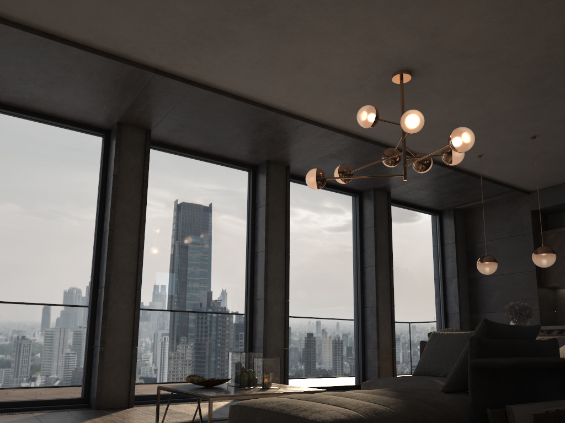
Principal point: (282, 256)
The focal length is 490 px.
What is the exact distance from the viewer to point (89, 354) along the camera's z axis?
5.02 m

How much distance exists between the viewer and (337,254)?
718cm

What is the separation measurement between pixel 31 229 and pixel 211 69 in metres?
2.43

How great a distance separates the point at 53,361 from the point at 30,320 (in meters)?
0.47

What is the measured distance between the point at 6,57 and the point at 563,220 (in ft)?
25.3

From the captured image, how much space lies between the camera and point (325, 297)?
6940mm

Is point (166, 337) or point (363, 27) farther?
point (166, 337)

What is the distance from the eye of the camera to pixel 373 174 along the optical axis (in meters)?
6.83

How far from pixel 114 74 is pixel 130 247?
1747 mm

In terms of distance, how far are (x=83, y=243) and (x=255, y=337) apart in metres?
2.30

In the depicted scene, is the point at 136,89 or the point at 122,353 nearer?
the point at 136,89

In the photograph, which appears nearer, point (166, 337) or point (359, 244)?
point (166, 337)

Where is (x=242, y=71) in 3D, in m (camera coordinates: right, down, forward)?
(-0.36, -1.66, 4.38)

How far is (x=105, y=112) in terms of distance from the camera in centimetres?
507

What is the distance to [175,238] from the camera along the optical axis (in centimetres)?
578

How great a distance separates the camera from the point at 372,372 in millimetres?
6974

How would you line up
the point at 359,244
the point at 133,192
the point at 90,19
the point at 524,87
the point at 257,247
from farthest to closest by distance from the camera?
1. the point at 359,244
2. the point at 257,247
3. the point at 133,192
4. the point at 524,87
5. the point at 90,19

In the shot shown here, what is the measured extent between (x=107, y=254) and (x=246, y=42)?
2.53 m

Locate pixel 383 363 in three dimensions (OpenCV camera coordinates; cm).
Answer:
(145, 154, 701)

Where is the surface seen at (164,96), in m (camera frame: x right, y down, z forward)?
(-1.15, -1.56, 4.73)

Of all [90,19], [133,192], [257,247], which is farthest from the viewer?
[257,247]

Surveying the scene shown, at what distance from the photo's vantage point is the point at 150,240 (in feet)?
18.4

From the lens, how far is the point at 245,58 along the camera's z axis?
4.18 meters
